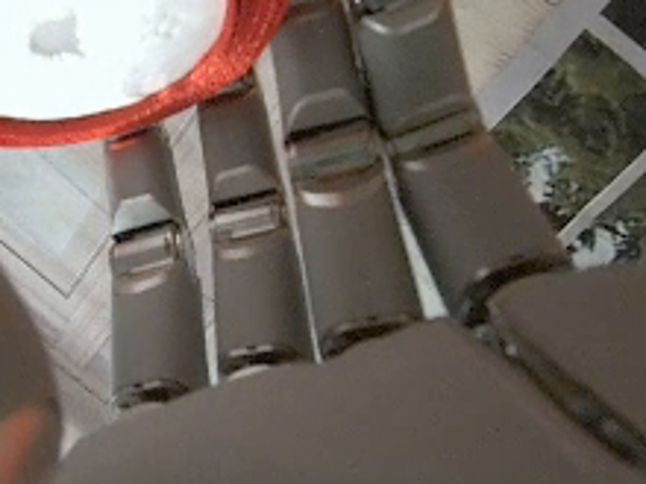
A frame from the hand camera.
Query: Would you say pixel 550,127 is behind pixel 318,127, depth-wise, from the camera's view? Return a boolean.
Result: true
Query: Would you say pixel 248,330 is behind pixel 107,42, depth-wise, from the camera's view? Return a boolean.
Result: true
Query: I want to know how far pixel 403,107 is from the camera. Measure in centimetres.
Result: around 11.1 centimeters
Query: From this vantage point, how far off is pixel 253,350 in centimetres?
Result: around 11.4 centimeters
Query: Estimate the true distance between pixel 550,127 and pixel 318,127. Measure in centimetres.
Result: around 41.1 centimeters
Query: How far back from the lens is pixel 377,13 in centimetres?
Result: around 11.0 centimeters
